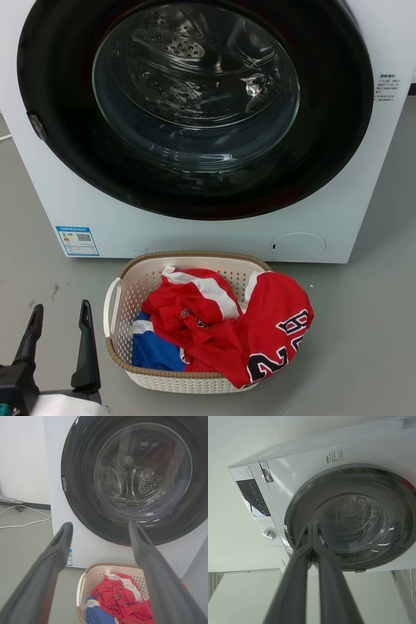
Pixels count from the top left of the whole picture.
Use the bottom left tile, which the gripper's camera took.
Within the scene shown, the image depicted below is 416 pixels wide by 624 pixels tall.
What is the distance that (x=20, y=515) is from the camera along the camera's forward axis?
1.11 metres

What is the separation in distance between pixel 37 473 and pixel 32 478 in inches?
2.62

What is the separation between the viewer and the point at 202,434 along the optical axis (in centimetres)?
34.1

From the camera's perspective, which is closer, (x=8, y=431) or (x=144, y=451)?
(x=144, y=451)

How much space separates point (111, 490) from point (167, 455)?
216mm

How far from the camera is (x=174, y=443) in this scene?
39.3 cm

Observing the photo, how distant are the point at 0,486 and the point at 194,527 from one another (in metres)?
1.36

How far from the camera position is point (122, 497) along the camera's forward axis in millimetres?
538

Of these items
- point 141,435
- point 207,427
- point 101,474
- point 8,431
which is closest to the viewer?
point 207,427

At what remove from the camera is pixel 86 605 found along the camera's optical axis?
0.51 m

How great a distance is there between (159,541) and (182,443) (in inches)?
12.48

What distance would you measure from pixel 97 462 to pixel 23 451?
822 mm

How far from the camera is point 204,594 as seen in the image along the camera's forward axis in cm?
64.1

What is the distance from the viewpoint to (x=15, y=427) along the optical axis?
2.956 feet

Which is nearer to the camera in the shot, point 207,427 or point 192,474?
point 207,427

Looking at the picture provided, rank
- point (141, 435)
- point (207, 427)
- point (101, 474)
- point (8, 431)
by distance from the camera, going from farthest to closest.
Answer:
point (8, 431) → point (101, 474) → point (141, 435) → point (207, 427)

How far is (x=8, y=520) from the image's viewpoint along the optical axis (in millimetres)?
1041

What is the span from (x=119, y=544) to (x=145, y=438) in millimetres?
363

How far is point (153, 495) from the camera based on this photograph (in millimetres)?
527

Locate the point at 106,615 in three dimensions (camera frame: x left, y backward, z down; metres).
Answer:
(-0.007, -0.466, 0.313)

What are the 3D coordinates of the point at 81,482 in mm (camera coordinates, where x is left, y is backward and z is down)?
(71, -447, -119)

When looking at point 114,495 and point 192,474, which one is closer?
point 192,474

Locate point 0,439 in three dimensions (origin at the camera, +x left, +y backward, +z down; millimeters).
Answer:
(716, -946, -557)
